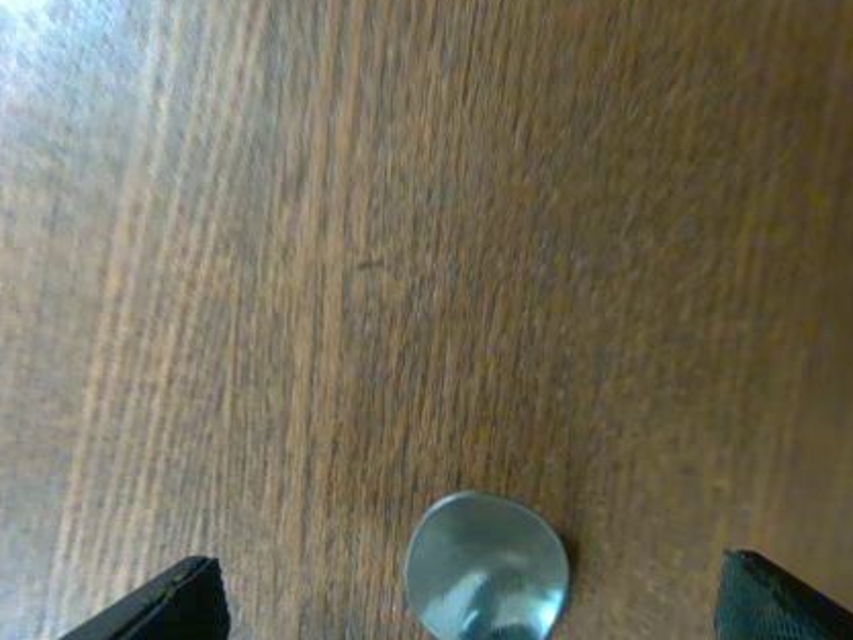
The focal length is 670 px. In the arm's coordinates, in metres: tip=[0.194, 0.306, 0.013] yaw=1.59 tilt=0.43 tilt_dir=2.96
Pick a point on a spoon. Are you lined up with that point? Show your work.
Spoon: at (485, 555)
Where the gripper would land: (458, 540)
Offset right in the picture ≈ 0.005 m
Offset up in the picture ≈ -0.003 m
Picture right, in the arm's axes = (cos(yaw), sin(yaw)) = (cos(1.59), sin(1.59)) = (-0.019, 1.000)
Picture up, in the arm's axes = (-sin(yaw), cos(yaw)) = (-1.000, -0.019)
Move = offset right * picture right + offset up * picture up = 0.005 * (-0.019, 1.000) + (-0.003) * (-1.000, -0.019) = (0.003, 0.005) m
Target = tip + move = (0.194, 0.306) + (0.003, 0.005) = (0.197, 0.311) m
Distance to move = sqrt(0.003^2 + 0.005^2) = 0.006 m
Lined up (within 0.02 m)? 0.006 < 0.02, so yes
